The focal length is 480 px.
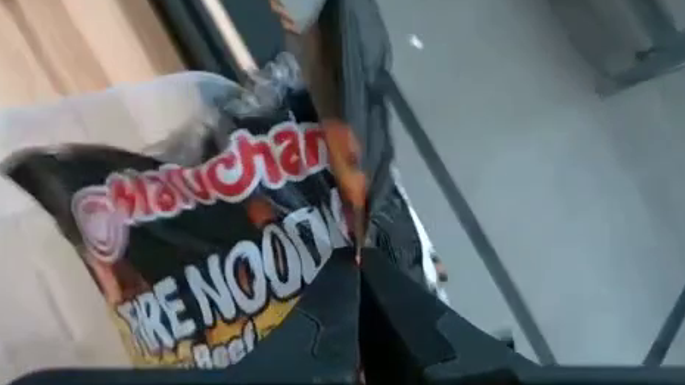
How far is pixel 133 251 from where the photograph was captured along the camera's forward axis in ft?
0.43

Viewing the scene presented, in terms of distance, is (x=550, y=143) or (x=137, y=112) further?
(x=550, y=143)

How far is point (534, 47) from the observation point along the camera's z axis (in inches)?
83.06

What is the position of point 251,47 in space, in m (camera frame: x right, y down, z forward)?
(-0.054, -0.085, 0.277)

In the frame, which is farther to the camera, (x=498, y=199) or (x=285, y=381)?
(x=498, y=199)

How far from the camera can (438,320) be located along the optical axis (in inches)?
2.82

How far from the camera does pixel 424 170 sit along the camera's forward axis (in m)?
1.54

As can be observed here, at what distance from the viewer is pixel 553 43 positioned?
2205 mm

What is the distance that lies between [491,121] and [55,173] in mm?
1800

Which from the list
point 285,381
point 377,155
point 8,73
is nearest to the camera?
point 285,381

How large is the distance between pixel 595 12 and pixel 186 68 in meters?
2.74

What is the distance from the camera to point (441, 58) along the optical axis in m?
1.76

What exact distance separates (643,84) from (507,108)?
1.17m

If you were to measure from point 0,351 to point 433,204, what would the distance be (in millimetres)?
1403

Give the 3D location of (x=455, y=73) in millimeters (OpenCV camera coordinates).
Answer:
(414, -438, 1775)

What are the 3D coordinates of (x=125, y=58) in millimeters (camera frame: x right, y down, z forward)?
(-113, -70, 243)

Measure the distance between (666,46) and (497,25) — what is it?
0.88 m

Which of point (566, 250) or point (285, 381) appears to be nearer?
point (285, 381)

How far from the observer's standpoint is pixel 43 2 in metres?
0.23

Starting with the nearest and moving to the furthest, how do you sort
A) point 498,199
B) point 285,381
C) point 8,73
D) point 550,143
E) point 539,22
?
point 285,381
point 8,73
point 498,199
point 550,143
point 539,22

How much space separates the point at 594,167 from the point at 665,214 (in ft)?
1.71

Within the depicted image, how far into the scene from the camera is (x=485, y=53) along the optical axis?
1.91 meters

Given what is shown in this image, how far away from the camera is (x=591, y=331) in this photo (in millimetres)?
1746
